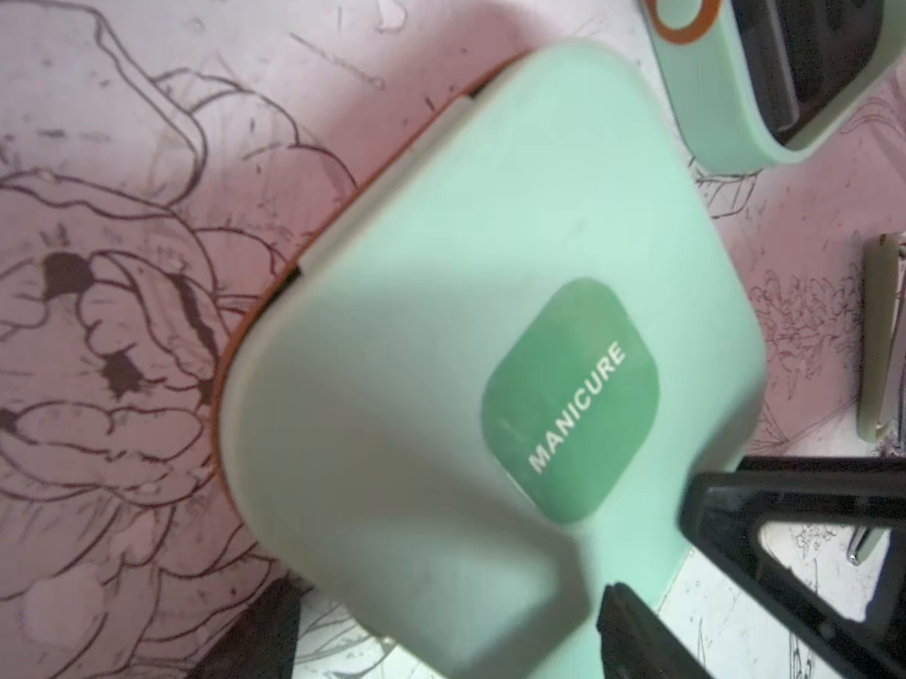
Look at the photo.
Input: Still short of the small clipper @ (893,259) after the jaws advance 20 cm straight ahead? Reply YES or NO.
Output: NO.
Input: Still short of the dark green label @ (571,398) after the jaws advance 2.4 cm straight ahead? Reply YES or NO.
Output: NO.
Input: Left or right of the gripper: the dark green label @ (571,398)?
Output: Looks like right.
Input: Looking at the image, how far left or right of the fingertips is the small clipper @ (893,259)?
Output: About 17 cm right, I think.
